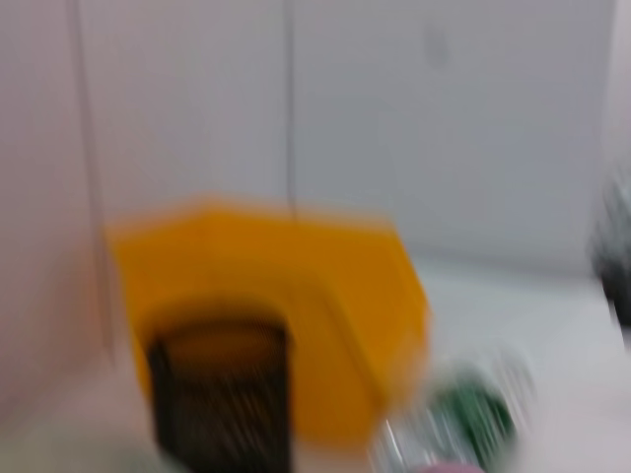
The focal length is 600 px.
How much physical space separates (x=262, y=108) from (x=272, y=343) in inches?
18.11

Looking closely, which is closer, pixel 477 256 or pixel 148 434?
pixel 148 434

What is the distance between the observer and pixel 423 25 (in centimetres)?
76.8

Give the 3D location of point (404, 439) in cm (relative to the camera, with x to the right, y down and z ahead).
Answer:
(5.6, 11.6, 35.1)

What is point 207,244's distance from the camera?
55.0 centimetres

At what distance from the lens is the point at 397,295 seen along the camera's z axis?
0.502 meters

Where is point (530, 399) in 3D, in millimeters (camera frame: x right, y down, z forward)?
(182, 132, 496)

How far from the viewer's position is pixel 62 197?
461mm

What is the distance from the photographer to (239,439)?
1.030 ft

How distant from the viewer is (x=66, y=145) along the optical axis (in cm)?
45.9

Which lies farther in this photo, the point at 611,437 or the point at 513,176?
the point at 513,176

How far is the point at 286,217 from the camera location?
1.740ft

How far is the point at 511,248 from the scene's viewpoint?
2.611 feet

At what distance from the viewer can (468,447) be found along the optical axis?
0.346 meters

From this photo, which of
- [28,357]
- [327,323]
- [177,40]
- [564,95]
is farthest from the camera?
[564,95]

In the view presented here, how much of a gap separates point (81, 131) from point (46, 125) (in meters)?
0.034

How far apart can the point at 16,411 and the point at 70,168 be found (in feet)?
0.604

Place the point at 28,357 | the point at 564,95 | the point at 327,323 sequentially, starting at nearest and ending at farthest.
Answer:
1. the point at 327,323
2. the point at 28,357
3. the point at 564,95

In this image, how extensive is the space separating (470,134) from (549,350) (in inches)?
12.44

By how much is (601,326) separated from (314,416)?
374 millimetres

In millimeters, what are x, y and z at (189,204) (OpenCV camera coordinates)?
(-123, -36, 619)

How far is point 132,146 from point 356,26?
39.7 centimetres

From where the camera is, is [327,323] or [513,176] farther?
[513,176]
